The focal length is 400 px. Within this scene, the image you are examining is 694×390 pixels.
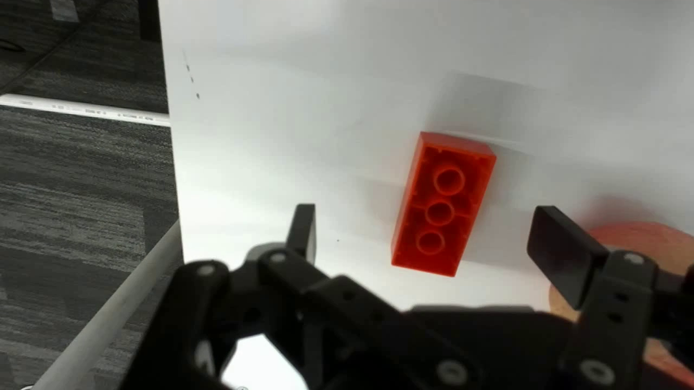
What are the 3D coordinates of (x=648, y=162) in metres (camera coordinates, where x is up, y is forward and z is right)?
(0.016, 0.188, 0.142)

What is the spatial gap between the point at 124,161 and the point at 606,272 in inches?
49.53

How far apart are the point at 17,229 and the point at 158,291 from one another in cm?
47.9

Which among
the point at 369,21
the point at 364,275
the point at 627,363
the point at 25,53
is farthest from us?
the point at 25,53

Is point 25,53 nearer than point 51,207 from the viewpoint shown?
Yes

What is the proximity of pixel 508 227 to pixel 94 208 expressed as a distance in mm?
1330

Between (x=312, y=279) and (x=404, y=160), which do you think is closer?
(x=312, y=279)

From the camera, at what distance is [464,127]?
0.617 feet

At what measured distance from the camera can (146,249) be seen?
4.179ft

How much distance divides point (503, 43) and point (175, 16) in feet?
0.47

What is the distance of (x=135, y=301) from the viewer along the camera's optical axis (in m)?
0.51

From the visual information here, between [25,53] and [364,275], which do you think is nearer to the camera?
[364,275]

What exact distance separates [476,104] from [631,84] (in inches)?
2.58

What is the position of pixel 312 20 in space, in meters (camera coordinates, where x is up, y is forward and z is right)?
(0.077, 0.174, -0.016)

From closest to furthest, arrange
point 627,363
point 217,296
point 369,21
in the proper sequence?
point 627,363, point 217,296, point 369,21

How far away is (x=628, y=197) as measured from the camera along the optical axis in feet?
0.65

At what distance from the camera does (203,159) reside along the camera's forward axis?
20.7cm

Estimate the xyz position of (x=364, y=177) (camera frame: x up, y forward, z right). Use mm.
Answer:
(10, 203, 8)

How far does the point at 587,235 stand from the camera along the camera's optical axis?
0.429 feet

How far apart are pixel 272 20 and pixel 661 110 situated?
17.7 cm

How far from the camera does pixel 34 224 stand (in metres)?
1.27

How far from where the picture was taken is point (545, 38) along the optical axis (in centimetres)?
16.9

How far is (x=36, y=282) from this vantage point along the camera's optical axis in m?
1.38
